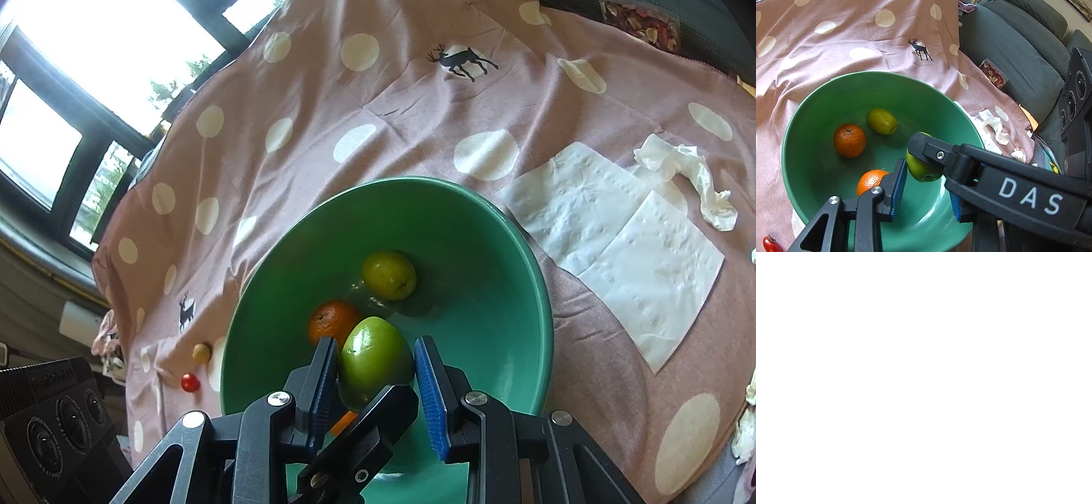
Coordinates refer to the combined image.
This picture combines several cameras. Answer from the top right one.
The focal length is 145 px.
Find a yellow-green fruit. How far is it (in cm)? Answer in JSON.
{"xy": [882, 121], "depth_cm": 18.6}
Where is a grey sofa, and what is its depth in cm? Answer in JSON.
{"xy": [1018, 50], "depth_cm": 49.9}
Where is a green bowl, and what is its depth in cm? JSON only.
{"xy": [810, 118], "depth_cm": 11.0}
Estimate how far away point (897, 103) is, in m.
0.203
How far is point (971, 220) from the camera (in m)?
0.065
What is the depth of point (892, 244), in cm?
10.6
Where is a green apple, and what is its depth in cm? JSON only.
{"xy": [922, 170], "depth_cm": 10.9}
